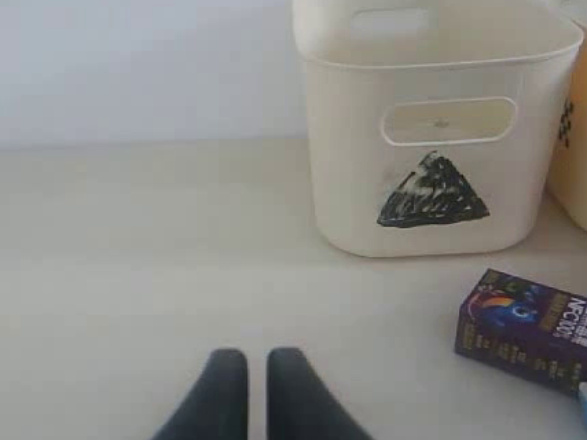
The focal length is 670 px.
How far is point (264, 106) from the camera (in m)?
0.69
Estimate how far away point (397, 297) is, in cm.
45.0
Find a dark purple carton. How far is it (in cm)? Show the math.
Position in the image: (557, 338)
Edge pixels: (534, 380), (561, 291)
Span in the image = √((561 - 534)² + (380 - 291)²) = 93 px
Real span ≈ 5.4 cm
Distance from the camera = focal length × real span / span in the image = 670 × 5.4 / 93 = 38.9 cm
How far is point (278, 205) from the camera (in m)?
0.57
